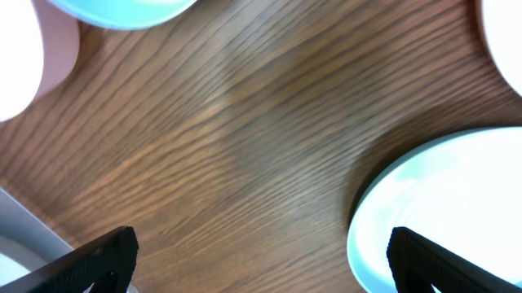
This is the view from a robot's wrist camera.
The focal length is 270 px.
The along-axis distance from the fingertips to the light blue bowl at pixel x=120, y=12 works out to 0.075 m.
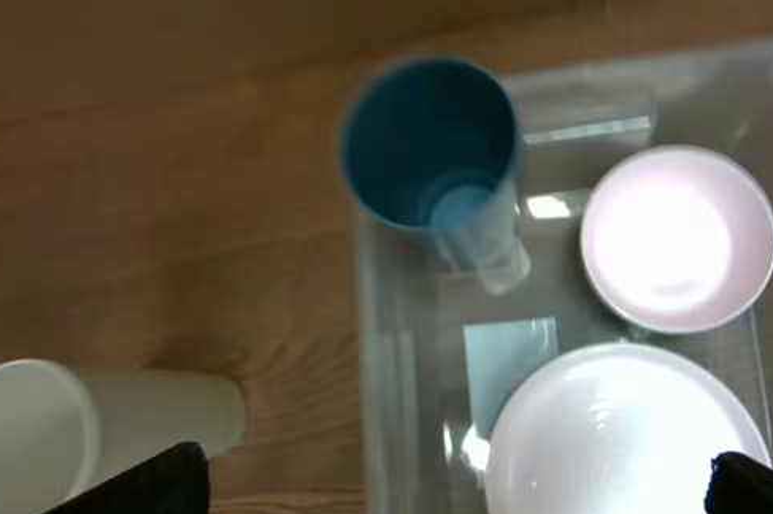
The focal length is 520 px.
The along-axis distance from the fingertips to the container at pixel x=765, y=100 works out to 0.248 m.
